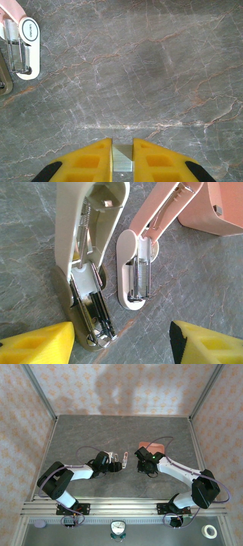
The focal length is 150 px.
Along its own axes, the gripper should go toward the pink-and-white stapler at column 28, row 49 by 100 millimeters left and 43 millimeters up.
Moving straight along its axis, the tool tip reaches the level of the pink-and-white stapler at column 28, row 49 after 89 millimeters.
